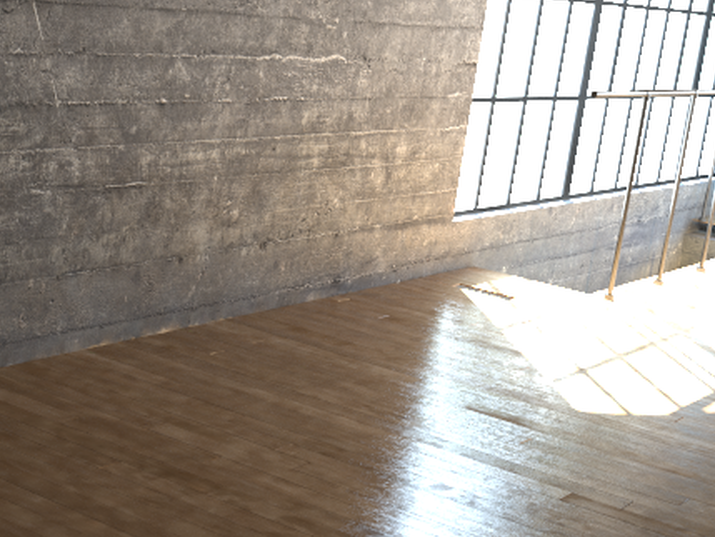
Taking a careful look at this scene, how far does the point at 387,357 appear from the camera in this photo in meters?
4.66

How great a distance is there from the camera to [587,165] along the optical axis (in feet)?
64.9

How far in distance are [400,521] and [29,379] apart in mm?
1161

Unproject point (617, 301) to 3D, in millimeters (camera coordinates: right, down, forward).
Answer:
(1024, 130, 6065)

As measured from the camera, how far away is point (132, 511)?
309 cm

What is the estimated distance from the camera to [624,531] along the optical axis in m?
3.46

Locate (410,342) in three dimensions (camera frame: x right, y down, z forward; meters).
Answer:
(0.17, 0.24, 4.89)

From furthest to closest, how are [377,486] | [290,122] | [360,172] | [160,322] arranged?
1. [360,172]
2. [290,122]
3. [160,322]
4. [377,486]

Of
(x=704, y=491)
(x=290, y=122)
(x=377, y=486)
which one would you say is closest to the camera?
(x=377, y=486)

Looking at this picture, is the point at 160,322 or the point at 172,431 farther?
the point at 160,322

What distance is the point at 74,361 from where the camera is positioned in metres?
4.10

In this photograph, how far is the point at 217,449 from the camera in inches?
140

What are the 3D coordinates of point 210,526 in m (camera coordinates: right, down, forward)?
(-0.31, 0.54, 3.08)

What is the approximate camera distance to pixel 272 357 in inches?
175

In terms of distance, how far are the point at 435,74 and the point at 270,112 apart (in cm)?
109

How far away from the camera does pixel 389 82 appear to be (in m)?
5.41

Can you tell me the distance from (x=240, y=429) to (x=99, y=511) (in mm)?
729

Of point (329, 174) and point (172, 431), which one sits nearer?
point (172, 431)

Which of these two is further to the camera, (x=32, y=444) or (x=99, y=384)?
(x=99, y=384)

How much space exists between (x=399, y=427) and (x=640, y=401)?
978 mm

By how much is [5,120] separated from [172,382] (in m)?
0.86

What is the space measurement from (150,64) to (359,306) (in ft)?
4.74

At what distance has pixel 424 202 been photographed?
5852mm
